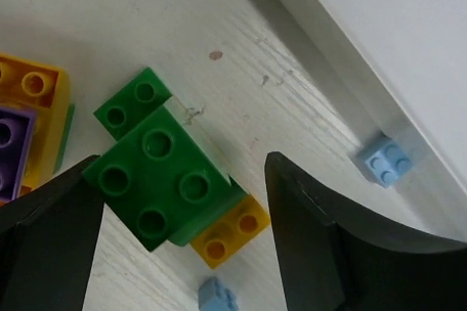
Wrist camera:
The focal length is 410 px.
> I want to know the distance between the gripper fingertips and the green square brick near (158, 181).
My estimate: 0.034 m.
